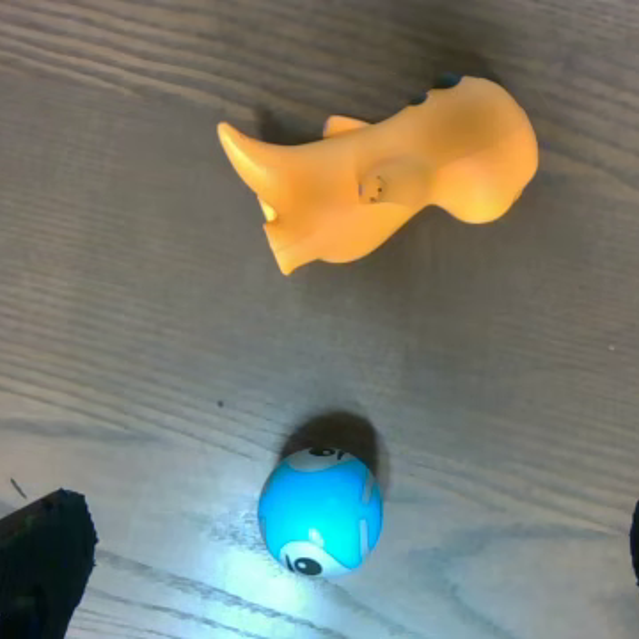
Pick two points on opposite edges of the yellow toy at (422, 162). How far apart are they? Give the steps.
True size ≈ 13.1 cm
Opposite edges: (257, 198), (535, 139)
Size in the image = √((535 - 257)² + (198 - 139)²) = 284 px
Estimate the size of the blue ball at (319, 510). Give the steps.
True size ≈ 5.5 cm
Opposite edges: (319, 448), (319, 575)
Size in the image = 575 - 448 = 127 px
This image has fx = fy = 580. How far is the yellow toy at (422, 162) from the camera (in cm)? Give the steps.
Distance = focal length × true size / size in the image = 580 × 13.1 / 284 = 26.8 cm
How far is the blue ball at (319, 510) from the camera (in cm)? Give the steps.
Distance = focal length × true size / size in the image = 580 × 5.5 / 127 = 25.1 cm
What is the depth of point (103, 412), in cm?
30.8
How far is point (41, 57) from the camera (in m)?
0.318
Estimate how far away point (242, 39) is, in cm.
32.0
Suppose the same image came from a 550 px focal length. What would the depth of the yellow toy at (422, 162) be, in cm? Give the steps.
Distance = focal length × true size / size in the image = 550 × 13.1 / 284 = 25.4 cm
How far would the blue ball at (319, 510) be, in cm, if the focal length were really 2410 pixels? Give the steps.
Distance = focal length × true size / size in the image = 2410 × 5.5 / 127 = 104.4 cm
